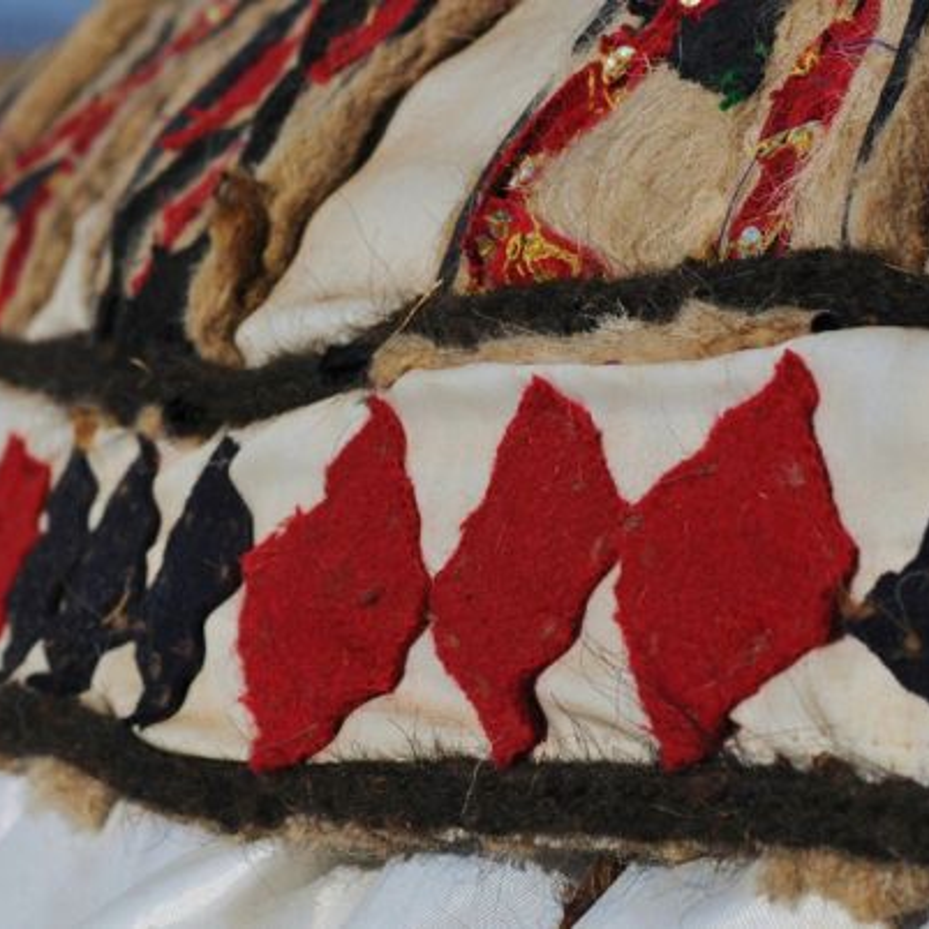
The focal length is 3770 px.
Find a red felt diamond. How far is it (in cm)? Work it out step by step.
Position in the image: (733, 565)
Edges: (664, 763), (803, 366)
Apparent span = sqrt((803 - 664)^2 + (763 - 366)^2) = 421 px
Actual span: about 32.5 cm
Depth = focal length * actual span / apparent span = 3770 * 32.5 / 421 = 291.0 cm
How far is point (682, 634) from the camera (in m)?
2.930
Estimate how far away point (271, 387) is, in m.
3.498
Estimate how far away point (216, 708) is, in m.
3.482
